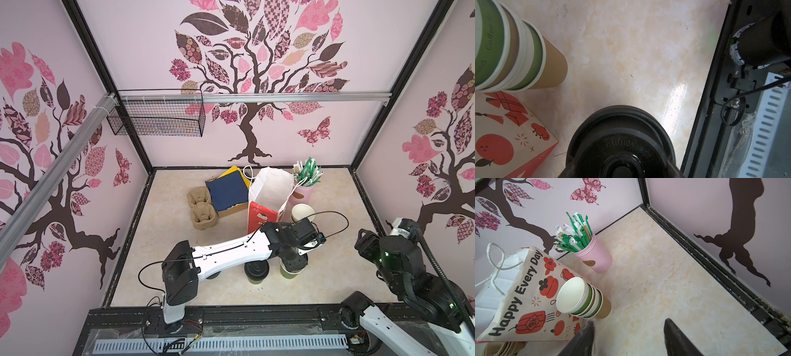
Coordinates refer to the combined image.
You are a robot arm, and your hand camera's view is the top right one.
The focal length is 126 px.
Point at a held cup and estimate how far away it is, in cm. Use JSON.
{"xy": [619, 126], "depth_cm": 8.5}
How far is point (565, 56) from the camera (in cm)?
24.7
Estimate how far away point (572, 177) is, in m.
0.081
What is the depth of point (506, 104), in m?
0.201
